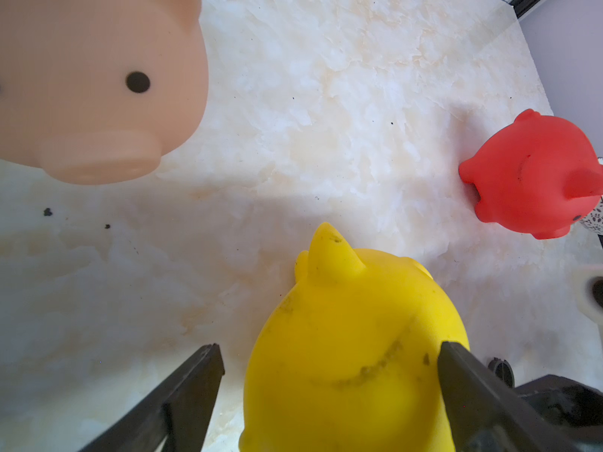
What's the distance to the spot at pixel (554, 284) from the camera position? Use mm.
Approximately 325 mm
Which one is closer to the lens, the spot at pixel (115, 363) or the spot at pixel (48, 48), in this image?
The spot at pixel (48, 48)
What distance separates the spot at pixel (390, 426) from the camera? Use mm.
Approximately 82 mm
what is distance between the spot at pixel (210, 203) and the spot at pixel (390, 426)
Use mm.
Approximately 148 mm
